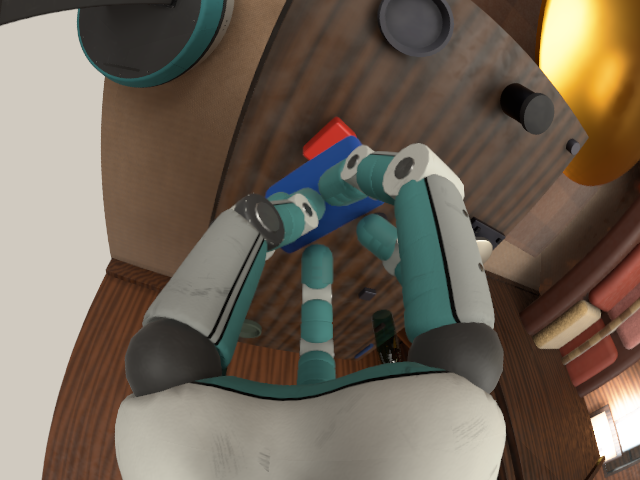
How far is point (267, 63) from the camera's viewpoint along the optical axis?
1.037ft

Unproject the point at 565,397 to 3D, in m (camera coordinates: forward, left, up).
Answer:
(1.318, -1.869, -1.199)

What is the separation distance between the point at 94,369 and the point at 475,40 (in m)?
2.11

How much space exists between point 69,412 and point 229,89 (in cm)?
192.7

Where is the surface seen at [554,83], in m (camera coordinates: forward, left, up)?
(0.583, -0.756, 0.504)

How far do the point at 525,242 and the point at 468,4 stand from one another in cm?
203.2

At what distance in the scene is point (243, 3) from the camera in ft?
2.54

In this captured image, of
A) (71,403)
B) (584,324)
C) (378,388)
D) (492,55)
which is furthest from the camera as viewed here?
(584,324)

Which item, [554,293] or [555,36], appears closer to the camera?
[555,36]

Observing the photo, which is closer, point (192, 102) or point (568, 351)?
point (192, 102)

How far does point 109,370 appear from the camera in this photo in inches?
48.91

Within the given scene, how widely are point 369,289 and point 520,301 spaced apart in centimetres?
209.1

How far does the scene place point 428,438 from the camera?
0.086ft

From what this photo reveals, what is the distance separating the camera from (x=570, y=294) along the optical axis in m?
1.39

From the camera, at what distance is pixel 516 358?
4.525ft

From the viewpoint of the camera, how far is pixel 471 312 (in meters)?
0.04

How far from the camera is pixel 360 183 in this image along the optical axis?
9.7 cm

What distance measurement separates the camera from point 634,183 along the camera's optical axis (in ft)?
4.37

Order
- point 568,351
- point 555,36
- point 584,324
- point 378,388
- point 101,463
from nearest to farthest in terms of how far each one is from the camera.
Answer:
point 378,388 < point 555,36 < point 101,463 < point 584,324 < point 568,351

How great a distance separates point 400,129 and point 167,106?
3.674ft

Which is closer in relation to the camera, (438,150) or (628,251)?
(438,150)

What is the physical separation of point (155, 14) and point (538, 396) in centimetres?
263.9

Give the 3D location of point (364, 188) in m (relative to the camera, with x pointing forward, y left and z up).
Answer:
(0.096, -0.016, 0.018)
